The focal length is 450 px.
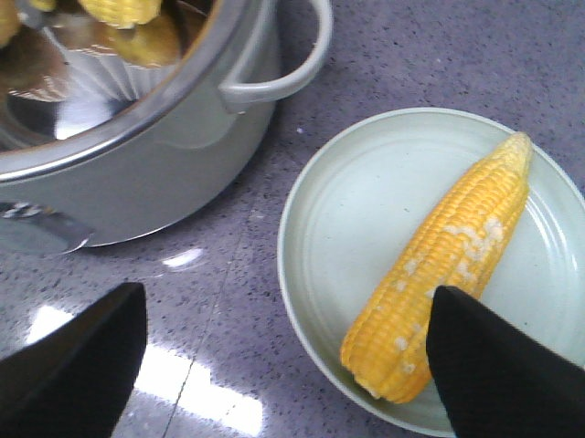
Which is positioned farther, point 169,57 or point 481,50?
point 481,50

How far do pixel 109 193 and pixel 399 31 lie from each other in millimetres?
255

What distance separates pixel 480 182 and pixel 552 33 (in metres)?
0.173

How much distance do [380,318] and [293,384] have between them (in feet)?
0.253

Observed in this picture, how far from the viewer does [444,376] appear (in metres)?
0.111

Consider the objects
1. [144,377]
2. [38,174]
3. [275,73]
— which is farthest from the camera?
[144,377]

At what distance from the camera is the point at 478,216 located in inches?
10.08

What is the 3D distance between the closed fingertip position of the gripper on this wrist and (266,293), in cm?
17.7

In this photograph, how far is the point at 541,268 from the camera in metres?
0.289

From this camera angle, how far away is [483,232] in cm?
25.4

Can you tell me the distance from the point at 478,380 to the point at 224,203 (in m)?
0.235

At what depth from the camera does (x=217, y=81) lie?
19.4 centimetres

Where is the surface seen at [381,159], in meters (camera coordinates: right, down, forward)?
(0.060, -0.030, 0.306)

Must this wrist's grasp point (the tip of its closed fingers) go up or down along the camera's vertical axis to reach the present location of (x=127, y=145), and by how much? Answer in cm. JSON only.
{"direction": "up", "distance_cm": 5.3}

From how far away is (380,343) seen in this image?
238 millimetres

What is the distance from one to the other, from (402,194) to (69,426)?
0.839 feet

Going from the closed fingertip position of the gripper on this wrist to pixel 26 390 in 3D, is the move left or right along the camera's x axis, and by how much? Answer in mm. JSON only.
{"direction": "left", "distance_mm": 41}

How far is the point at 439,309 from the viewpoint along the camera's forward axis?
0.115 m

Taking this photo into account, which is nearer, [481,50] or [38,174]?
[38,174]

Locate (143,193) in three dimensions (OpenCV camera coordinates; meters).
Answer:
(-0.073, -0.005, 0.219)

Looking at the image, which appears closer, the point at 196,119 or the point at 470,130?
the point at 196,119

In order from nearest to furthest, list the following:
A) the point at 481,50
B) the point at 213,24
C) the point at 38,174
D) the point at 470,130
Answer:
the point at 38,174
the point at 213,24
the point at 470,130
the point at 481,50

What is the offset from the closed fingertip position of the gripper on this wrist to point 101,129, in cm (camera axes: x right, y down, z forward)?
(-7.7, -6.0, 6.0)

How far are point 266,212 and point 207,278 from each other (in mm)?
59

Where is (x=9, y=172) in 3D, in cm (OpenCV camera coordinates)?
(-10.7, -1.2, 17.2)

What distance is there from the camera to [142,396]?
10.87 inches

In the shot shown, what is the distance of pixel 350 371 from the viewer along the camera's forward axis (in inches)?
10.36
